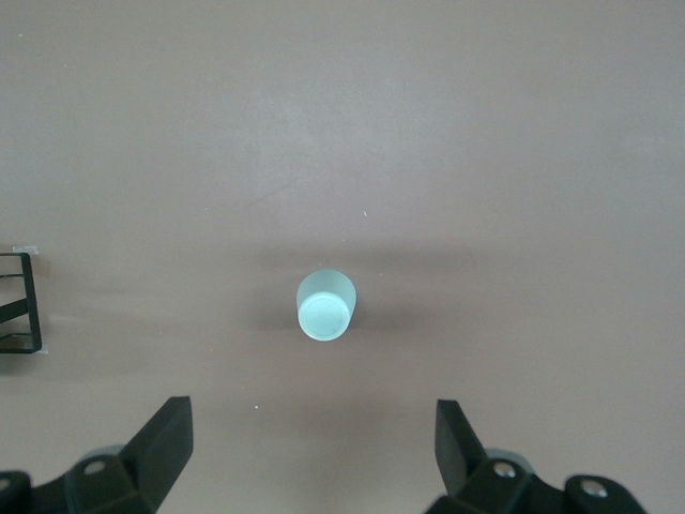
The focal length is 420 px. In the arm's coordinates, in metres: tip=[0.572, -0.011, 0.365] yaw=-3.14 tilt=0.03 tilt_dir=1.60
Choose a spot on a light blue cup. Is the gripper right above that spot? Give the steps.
Light blue cup: pixel (326, 295)
Spot straight below the gripper: (333, 264)
Error right in the picture ≈ -0.006 m
Error up in the picture ≈ -0.019 m
Picture right, in the arm's axes = (cos(yaw), sin(yaw)) = (cos(-3.14), sin(-3.14)) = (-1.000, -0.002)
Picture up, in the arm's axes = (-sin(yaw), cos(yaw)) = (0.002, -1.000)
Move = error right * picture right + error up * picture up = -0.006 * (-1.000, -0.002) + (-0.019) * (0.002, -1.000) = (0.006, 0.019) m
New position = tip + move = (0.572, -0.011) + (0.006, 0.019) = (0.578, 0.008) m
Length of the move = sqrt(0.006^2 + 0.019^2) = 0.01992 m
Lined up (within 0.02 m)? 0.01992 < 0.02, so yes
